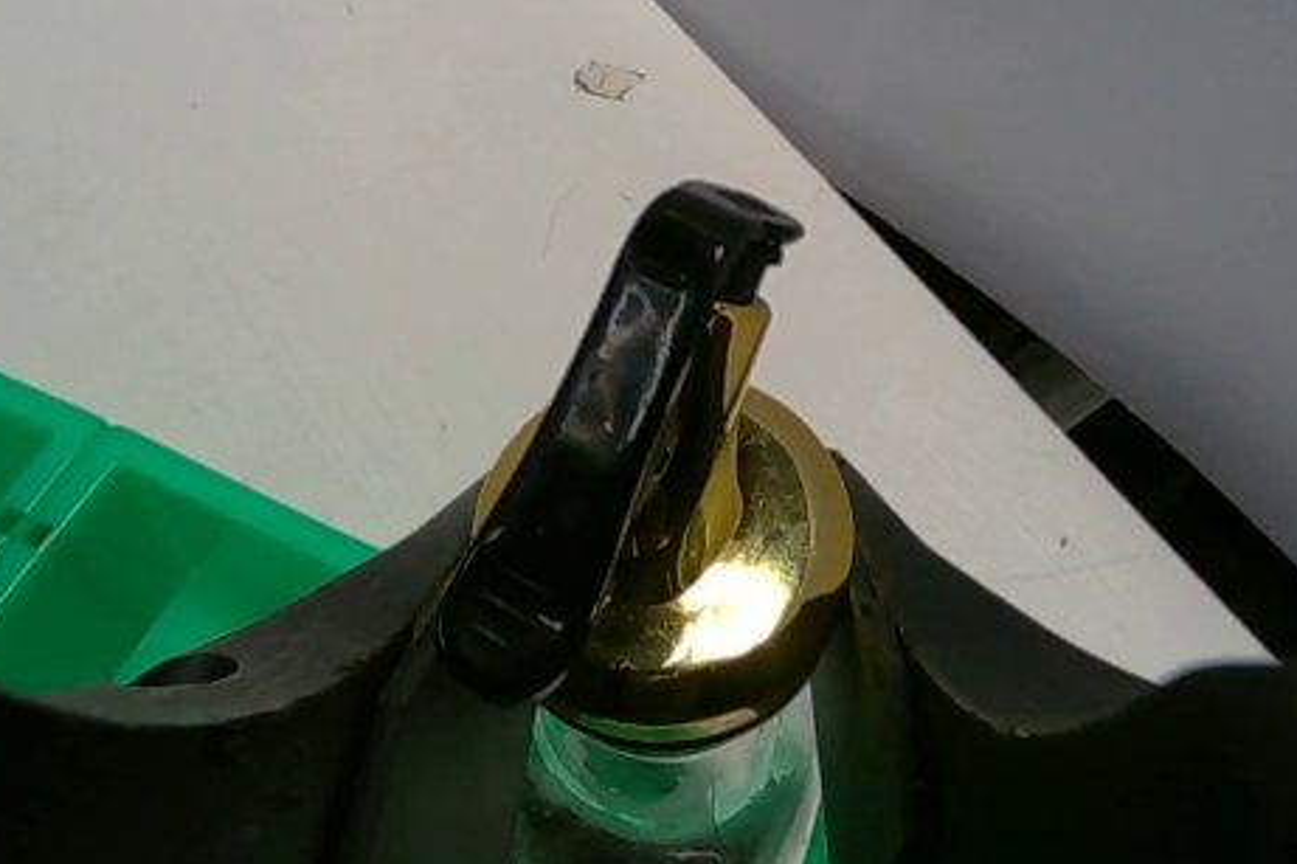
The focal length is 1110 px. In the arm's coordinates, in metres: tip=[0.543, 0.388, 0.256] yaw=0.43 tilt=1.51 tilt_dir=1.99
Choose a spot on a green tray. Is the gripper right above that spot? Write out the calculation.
Green tray: pixel (15, 538)
Where the gripper would land: (586, 838)
Error right in the image ~ -0.155 m
Error up in the image ~ 0.050 m
Image right, in the arm's axes = (cos(yaw), sin(yaw)) = (cos(0.43), sin(0.43)) = (0.909, 0.417)
Image up, in the arm's axes = (-sin(yaw), cos(yaw)) = (-0.417, 0.909)
Move = error right * image right + error up * image up = -0.155 * (0.909, 0.417) + 0.050 * (-0.417, 0.909) = (-0.162, -0.019) m
New position = tip + move = (0.543, 0.388) + (-0.162, -0.019) = (0.381, 0.369) m
Length of the move = sqrt((-0.162)**2 + (-0.019)**2) = 0.163 m
Lined up (within 0.02 m)? 0.163 >= 0.02, so no
